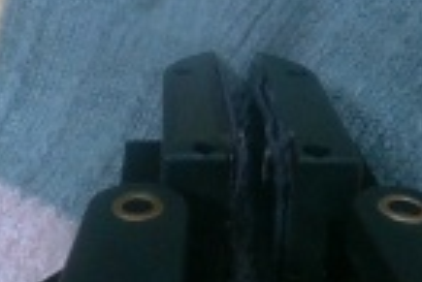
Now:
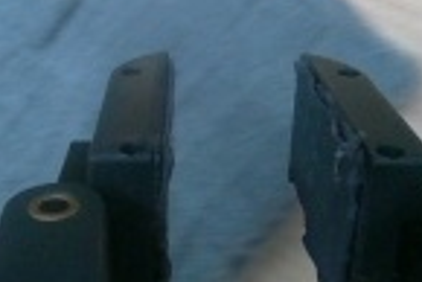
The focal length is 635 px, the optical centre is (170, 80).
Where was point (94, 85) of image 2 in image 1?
hidden
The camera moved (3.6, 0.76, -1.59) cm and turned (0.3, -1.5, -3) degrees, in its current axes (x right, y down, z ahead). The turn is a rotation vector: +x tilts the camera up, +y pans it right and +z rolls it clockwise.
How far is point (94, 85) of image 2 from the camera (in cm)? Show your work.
Match in image 1: hidden, so can't triangulate
Depth ≈ 17.0 cm
